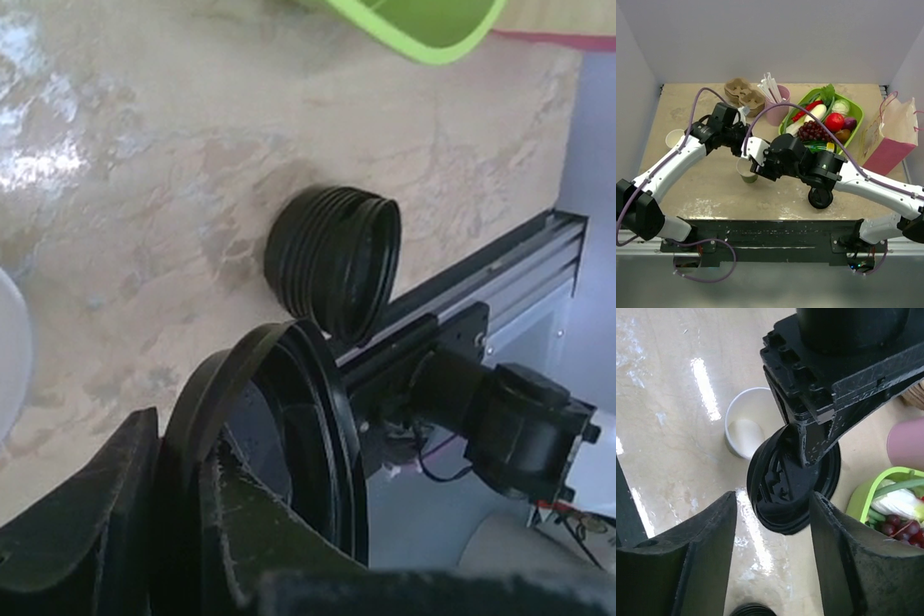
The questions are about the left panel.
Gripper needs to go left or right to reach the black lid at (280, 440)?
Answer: Right
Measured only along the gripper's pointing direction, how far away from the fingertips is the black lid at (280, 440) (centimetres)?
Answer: Approx. 1.3 cm
